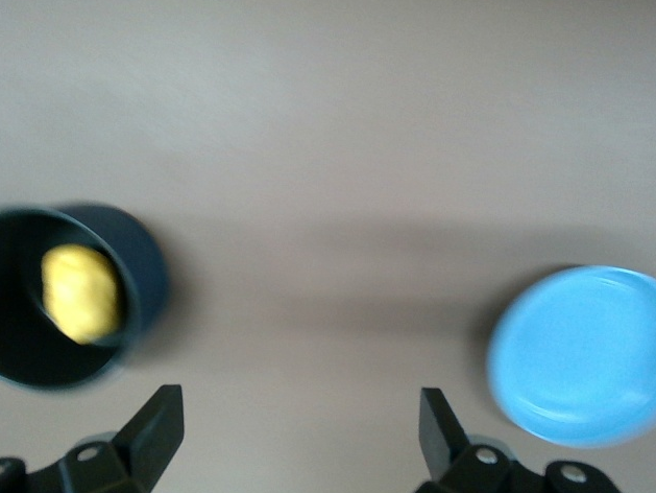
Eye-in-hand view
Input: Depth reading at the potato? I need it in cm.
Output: About 37.8 centimetres
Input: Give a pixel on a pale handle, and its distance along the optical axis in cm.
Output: I can't see the pale handle here.
